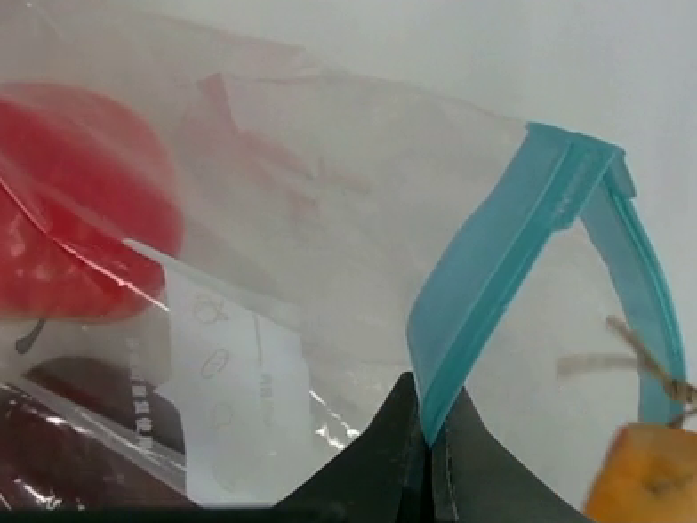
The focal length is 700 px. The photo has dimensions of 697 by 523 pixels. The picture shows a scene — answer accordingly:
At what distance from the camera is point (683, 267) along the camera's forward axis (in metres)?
0.400

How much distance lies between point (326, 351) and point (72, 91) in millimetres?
148

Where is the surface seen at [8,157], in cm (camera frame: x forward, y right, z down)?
(26.5, -12.1, -3.7)

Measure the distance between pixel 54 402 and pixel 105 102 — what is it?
0.387 ft

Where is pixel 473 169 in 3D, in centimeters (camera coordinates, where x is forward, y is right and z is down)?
(34.4, 6.3, -4.5)

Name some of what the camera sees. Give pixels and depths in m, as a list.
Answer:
- zip-top bag (294, 177): 0.319 m
- red ball (34, 201): 0.261 m

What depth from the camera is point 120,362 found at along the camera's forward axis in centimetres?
28.2

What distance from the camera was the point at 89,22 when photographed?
282 mm

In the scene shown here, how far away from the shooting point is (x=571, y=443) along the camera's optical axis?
0.367 meters

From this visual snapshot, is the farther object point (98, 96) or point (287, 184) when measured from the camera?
point (287, 184)

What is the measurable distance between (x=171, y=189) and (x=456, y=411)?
213 mm

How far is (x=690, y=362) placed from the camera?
40.1cm

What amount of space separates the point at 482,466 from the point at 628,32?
14.27 inches

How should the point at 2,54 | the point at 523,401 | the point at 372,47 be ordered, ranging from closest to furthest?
the point at 2,54, the point at 372,47, the point at 523,401

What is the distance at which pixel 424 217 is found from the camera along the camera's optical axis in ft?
1.106

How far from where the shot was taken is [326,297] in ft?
1.061

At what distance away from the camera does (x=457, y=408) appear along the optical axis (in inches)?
4.60

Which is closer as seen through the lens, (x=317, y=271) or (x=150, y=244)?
(x=150, y=244)
